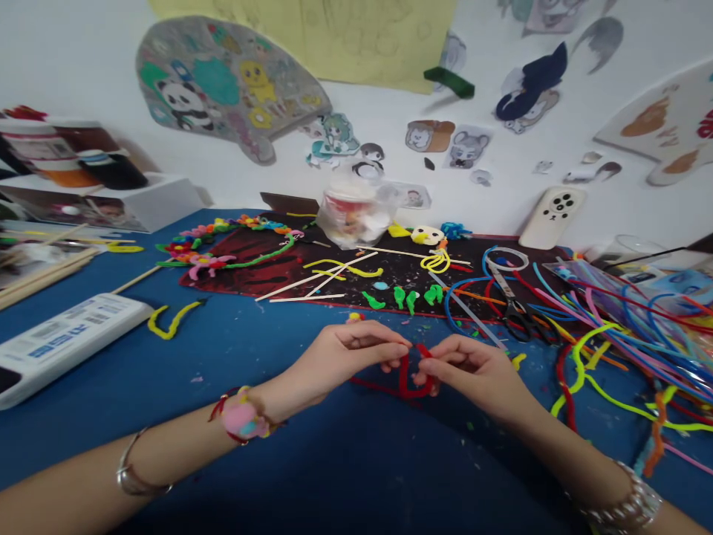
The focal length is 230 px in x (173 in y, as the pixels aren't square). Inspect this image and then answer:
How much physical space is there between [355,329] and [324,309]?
0.14 m

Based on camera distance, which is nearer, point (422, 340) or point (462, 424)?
point (462, 424)

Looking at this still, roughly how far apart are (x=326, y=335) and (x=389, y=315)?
144 mm

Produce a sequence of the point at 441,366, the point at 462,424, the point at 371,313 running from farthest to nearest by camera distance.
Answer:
the point at 371,313
the point at 462,424
the point at 441,366

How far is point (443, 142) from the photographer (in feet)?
1.38

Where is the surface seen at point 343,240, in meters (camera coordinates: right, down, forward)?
(-0.020, -0.067, 0.452)

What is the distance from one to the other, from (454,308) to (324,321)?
0.20m

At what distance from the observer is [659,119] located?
1.053ft

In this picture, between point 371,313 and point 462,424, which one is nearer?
point 462,424

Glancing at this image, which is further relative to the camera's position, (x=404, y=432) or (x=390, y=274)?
(x=390, y=274)

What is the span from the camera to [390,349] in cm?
20.1

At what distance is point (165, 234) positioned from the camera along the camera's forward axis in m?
0.57

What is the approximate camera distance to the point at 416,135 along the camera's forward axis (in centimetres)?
42.1

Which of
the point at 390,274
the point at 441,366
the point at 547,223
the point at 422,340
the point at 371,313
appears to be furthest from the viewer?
the point at 547,223

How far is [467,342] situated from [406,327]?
125mm

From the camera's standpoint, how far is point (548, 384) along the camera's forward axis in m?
0.26

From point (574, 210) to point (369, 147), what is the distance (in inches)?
17.75

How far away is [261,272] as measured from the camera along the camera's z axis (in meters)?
0.41

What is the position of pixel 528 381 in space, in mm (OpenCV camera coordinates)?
(217, 191, 264)

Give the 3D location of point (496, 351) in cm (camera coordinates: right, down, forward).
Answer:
(12.9, 10.3, 19.7)

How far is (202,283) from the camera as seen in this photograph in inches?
15.30

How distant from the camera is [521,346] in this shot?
300 millimetres

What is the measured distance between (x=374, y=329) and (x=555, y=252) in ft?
1.71
